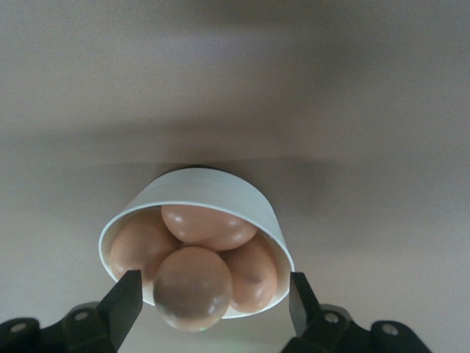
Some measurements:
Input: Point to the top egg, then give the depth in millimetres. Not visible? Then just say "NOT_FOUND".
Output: (193, 288), 140 millimetres
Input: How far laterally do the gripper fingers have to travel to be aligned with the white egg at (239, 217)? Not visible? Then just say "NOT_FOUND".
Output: NOT_FOUND
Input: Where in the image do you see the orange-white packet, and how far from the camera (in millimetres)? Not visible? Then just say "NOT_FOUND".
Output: NOT_FOUND
